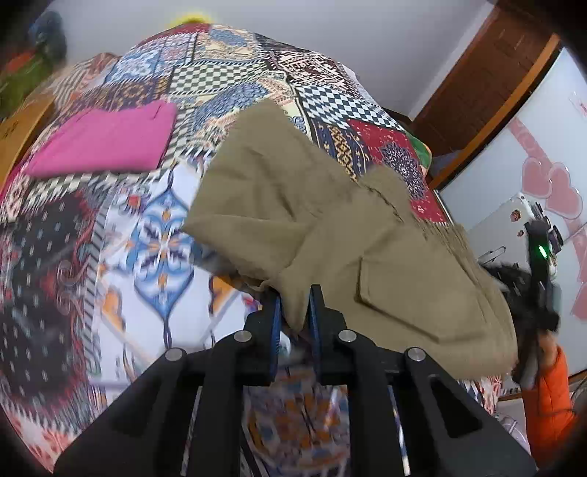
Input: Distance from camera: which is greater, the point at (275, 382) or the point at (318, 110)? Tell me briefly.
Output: The point at (318, 110) sits farther back.
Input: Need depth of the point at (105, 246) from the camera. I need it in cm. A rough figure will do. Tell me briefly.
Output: Its depth is about 15 cm.
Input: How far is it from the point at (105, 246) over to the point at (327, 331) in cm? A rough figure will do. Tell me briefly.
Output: Close to 19 cm.
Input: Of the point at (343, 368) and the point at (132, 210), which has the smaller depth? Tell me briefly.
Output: The point at (343, 368) is closer to the camera.
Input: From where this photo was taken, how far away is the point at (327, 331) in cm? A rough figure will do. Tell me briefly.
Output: That's 8 cm.
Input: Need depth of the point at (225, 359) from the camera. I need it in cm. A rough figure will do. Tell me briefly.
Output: The camera is 6 cm from the point at (225, 359).
